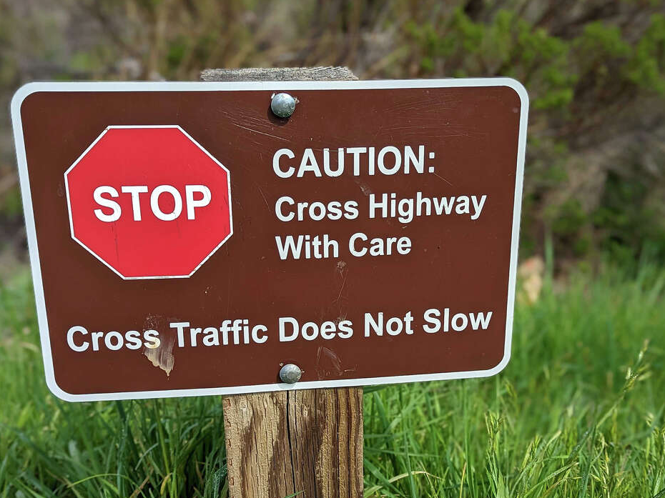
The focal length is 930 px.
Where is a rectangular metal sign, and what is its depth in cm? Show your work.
Location: (268, 233)
Opposite edges: (28, 237), (517, 224)
Size in the image = √((517 - 28)² + (237 - 224)²) = 489 px
True size ≈ 30.5 cm
Depth = focal length × true size / size in the image = 930 × 30.5 / 489 = 58.0 cm
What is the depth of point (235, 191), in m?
0.571
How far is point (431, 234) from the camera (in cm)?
59.6
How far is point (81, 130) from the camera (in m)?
0.552
